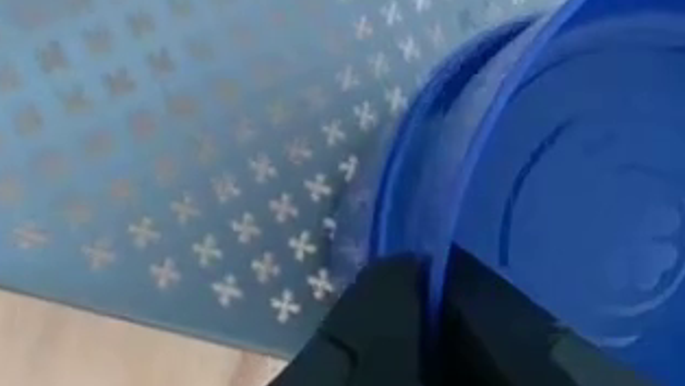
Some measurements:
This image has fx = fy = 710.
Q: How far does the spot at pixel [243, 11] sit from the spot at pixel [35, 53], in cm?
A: 5.0 cm
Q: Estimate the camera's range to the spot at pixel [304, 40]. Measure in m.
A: 0.181 m
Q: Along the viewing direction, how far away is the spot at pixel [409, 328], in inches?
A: 3.0 in
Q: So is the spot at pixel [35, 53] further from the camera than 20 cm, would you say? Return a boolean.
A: False
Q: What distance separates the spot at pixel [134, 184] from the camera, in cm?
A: 16.3 cm
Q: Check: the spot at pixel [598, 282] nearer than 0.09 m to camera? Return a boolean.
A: False
